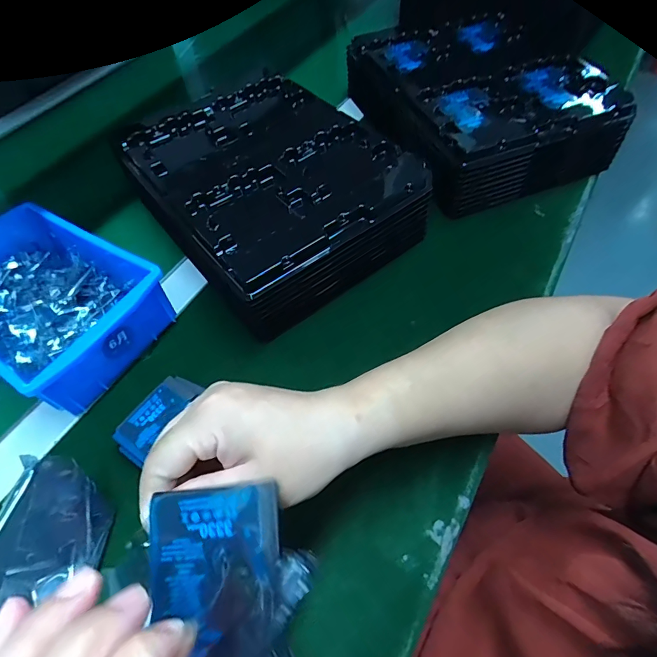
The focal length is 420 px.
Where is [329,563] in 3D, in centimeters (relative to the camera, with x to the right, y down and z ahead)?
(0.0, 15.4, 27.4)

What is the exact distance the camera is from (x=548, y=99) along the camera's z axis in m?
0.45

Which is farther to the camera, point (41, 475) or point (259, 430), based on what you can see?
point (41, 475)

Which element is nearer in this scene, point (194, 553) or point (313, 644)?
point (194, 553)

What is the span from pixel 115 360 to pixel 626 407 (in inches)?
14.43

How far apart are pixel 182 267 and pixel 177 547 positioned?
1.019ft

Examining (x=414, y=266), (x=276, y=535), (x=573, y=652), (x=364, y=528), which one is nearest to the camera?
(x=276, y=535)

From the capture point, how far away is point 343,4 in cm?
111.7

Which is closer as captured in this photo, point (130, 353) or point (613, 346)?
point (613, 346)

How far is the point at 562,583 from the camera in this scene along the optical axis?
9.28 inches

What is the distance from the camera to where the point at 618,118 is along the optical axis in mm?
421

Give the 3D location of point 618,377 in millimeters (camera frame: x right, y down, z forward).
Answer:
(172, 29, 249)

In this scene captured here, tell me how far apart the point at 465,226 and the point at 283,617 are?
35.3cm

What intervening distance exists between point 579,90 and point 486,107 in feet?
0.35

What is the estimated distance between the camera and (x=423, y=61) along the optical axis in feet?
1.68

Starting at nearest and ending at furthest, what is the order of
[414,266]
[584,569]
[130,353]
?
[584,569]
[130,353]
[414,266]

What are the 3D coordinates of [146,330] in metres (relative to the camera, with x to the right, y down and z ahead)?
(-0.159, 0.002, 0.365)

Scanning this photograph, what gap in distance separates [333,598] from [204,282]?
296mm

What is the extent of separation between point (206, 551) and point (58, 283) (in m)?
0.31

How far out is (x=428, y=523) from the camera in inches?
11.16

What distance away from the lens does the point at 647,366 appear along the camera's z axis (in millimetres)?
236

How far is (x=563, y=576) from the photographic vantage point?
23.9cm

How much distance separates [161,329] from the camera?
378 mm
